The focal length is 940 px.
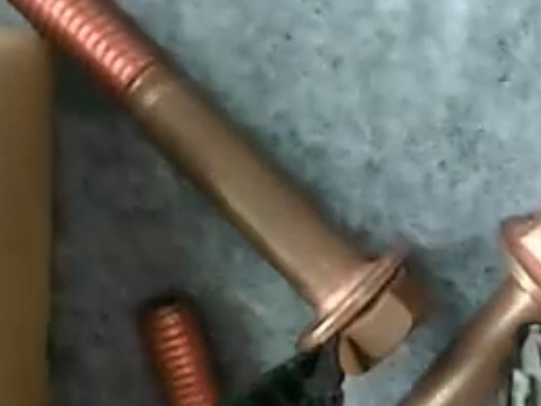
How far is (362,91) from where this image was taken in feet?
0.41

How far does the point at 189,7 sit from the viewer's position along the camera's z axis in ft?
0.42

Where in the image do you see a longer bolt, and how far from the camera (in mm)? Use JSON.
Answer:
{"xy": [176, 128], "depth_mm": 126}

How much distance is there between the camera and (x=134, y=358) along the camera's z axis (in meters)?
0.15

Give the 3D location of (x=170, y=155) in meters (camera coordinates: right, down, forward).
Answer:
(-0.013, -0.006, 0.128)

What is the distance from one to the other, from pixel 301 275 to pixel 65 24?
45mm

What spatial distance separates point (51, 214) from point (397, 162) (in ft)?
0.17

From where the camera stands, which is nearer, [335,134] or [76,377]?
[335,134]

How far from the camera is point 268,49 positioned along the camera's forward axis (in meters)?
0.13

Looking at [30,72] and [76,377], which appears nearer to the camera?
[30,72]

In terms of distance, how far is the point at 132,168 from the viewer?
13.9cm

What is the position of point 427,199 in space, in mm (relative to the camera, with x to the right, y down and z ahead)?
(22, 0, 129)

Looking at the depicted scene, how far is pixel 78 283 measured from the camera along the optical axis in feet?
0.48

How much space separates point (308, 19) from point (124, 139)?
32 mm

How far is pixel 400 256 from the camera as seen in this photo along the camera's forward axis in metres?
0.12

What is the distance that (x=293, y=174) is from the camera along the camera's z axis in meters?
0.13

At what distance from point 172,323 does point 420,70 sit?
0.05 metres
